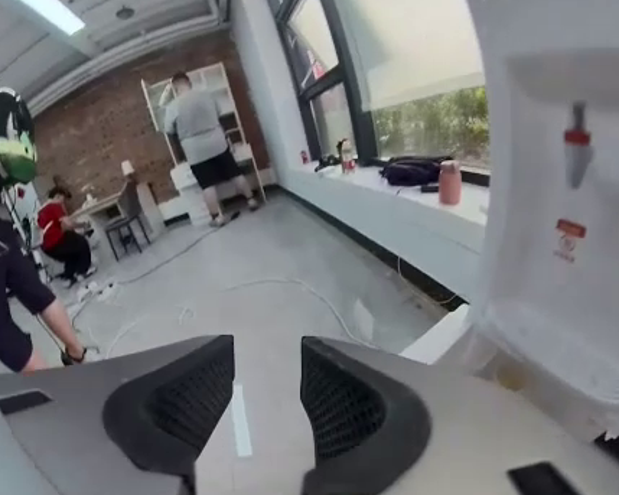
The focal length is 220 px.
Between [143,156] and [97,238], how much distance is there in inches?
54.17

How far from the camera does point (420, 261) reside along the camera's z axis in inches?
35.19

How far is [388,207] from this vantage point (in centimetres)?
97.0

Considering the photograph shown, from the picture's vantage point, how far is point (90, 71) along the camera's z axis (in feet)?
4.656

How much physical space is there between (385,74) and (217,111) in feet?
5.007

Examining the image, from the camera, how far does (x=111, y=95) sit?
1.859m

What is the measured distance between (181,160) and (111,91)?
1547mm

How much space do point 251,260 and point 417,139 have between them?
1271 mm

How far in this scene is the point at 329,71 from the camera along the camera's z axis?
4.528 ft

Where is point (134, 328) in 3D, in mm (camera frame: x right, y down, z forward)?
(-996, 499, 993)

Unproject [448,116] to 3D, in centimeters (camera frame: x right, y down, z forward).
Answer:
(66.5, -58.6, 85.9)

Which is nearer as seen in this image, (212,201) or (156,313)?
(156,313)

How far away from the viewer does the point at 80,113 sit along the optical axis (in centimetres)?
174.7

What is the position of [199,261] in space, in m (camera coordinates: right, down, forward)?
(-0.865, 0.124, 1.590)

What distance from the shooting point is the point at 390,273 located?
1084mm

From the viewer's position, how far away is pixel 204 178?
6.534 feet

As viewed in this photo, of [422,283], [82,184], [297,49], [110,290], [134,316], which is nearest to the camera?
[422,283]

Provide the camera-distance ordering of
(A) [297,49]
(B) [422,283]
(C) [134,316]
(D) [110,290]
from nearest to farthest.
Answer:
(B) [422,283], (C) [134,316], (D) [110,290], (A) [297,49]

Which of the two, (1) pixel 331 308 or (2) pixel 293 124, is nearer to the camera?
(1) pixel 331 308

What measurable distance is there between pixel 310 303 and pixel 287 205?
5.031ft

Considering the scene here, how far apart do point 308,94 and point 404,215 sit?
5.431ft

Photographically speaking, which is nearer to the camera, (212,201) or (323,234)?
(323,234)

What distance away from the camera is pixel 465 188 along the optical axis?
78.8cm
